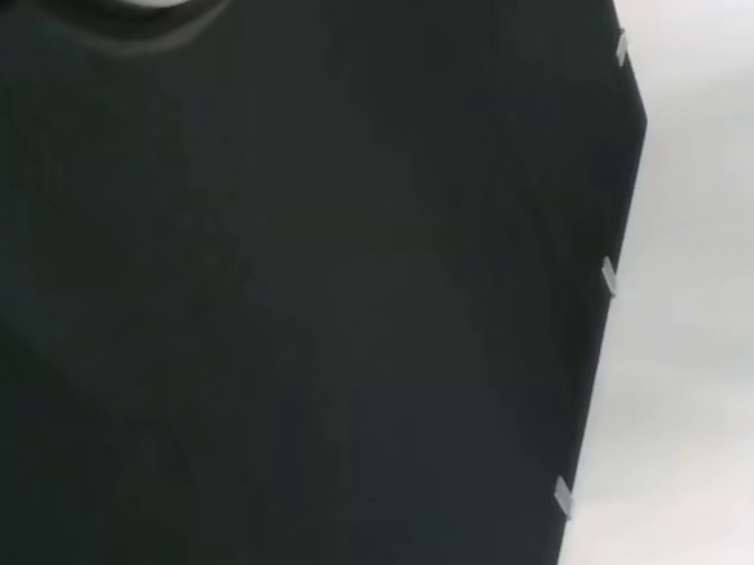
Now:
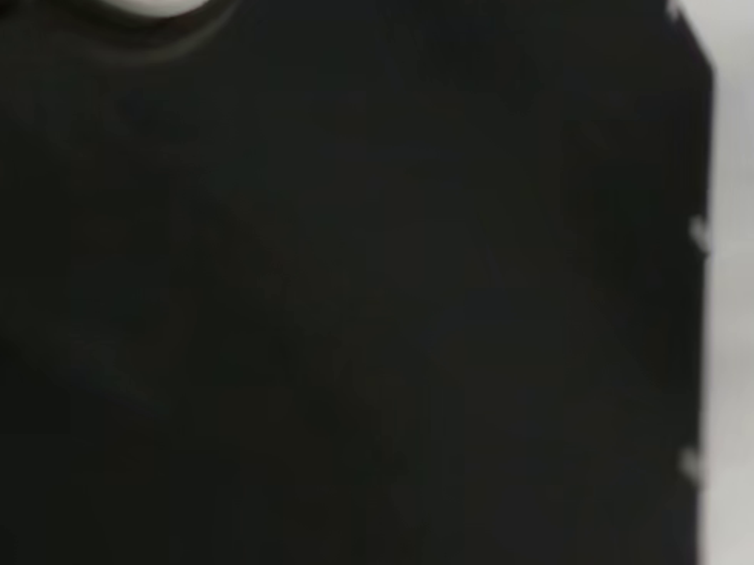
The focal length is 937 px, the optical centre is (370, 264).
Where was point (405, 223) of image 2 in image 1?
[346, 223]
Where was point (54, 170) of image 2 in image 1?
[17, 112]
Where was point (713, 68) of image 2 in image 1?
[644, 119]
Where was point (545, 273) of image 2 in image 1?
[465, 291]
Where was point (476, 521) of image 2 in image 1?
[363, 523]
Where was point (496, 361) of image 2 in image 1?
[407, 370]
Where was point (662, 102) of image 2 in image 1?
[594, 144]
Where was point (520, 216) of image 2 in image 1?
[452, 233]
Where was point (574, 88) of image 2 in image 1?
[520, 117]
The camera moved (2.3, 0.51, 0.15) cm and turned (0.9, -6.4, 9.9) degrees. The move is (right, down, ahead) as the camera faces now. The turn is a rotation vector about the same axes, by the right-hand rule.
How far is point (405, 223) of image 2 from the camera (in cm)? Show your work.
Match in image 1: (346, 223)
Lens distortion: small
Without the rotation = (346, 223) rotated by (-0.9, 6.4, -9.9) degrees = (445, 233)
Parallax in x = 445 - 405 = 40 px
Pixels from centre = 445 - 370 = 75 px
Depth = (focal length · move right - pixels from centre · move ahead) / parallax = (937 · 2.3 - 75 · 0.15) / 40 = (2155.1 - 11.25) / 40 = 2143.85 / 40 = 53.6 cm
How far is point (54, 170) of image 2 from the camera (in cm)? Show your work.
Match in image 1: (17, 112)
Lens distortion: small
Without the rotation = (17, 112) rotated by (-0.9, 6.4, -9.9) degrees = (114, 184)
Parallax in x = 114 - 54 = 60 px
Pixels from centre = 114 - 370 = -256 px
Depth = (focal length · move right - pixels from centre · move ahead) / parallax = (937 · 2.3 - (-256) · 0.15) / 60 = (2155.1 - (-38.4)) / 60 = 2193.5 / 60 = 36.6 cm
